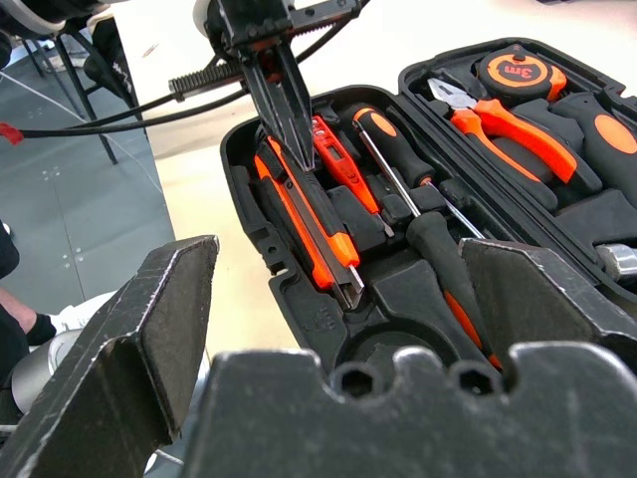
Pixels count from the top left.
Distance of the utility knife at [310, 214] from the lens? ~0.235 m.
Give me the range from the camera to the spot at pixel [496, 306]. ~0.087 m.
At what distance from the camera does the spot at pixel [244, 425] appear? ~0.042 m.
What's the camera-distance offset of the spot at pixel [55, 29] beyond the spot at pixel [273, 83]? ~0.050 m.
